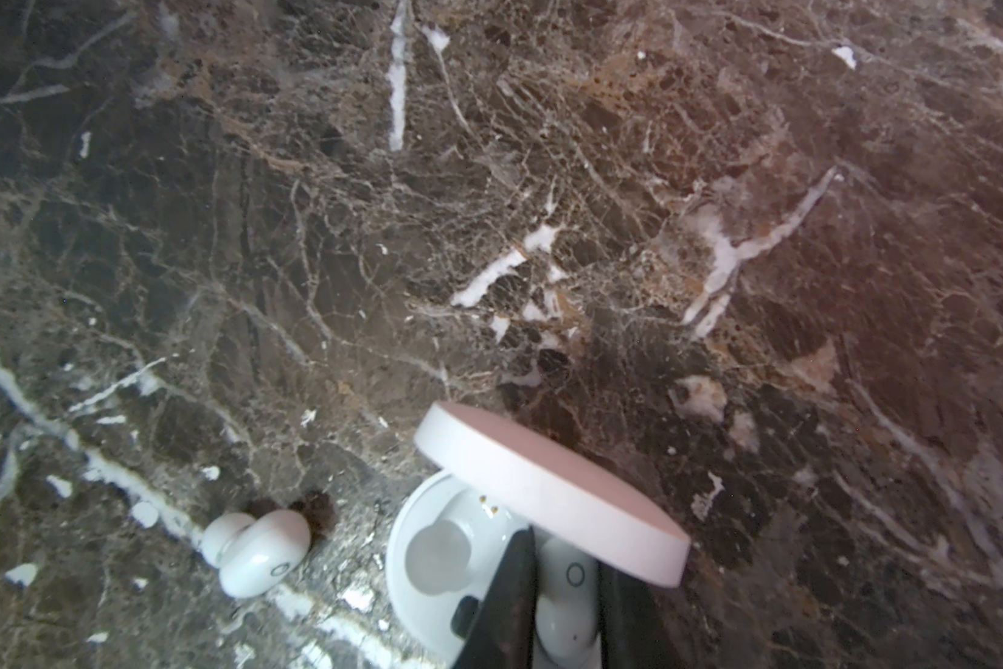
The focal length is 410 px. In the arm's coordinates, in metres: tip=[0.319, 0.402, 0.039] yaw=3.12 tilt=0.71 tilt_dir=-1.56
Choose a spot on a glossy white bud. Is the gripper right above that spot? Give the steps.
Glossy white bud: at (569, 596)
Where the gripper would land: (558, 551)
Offset right in the picture ≈ 0.002 m
Offset up in the picture ≈ -0.006 m
Picture right, in the arm's axes = (cos(yaw), sin(yaw)) = (cos(3.12), sin(3.12)) = (-1.000, 0.022)
Picture up, in the arm's axes = (-sin(yaw), cos(yaw)) = (-0.022, -1.000)
Move = offset right × picture right + offset up × picture up = 0.002 × (-1.000, 0.022) + (-0.006) × (-0.022, -1.000) = (-0.002, 0.006) m
New position = tip + move = (0.319, 0.402) + (-0.002, 0.006) = (0.317, 0.408) m
Length of the move = √((-0.002)² + 0.006²) = 0.006 m
Lined up (within 0.02 m)? 0.006 < 0.02, so yes
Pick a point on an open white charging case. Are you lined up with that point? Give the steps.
Open white charging case: at (404, 570)
Where the gripper would land: (558, 551)
Offset right in the picture ≈ -0.038 m
Offset up in the picture ≈ -0.005 m
Picture right, in the arm's axes = (cos(yaw), sin(yaw)) = (cos(3.12), sin(3.12)) = (-1.000, 0.022)
Picture up, in the arm's axes = (-sin(yaw), cos(yaw)) = (-0.022, -1.000)
Move = offset right × picture right + offset up × picture up = -0.038 × (-1.000, 0.022) + (-0.005) × (-0.022, -1.000) = (0.038, 0.004) m
New position = tip + move = (0.319, 0.402) + (0.038, 0.004) = (0.357, 0.406) m
Length of the move = √(0.038² + 0.004²) = 0.038 m
Lined up (within 0.02 m)? 0.038 ≥ 0.02, so no
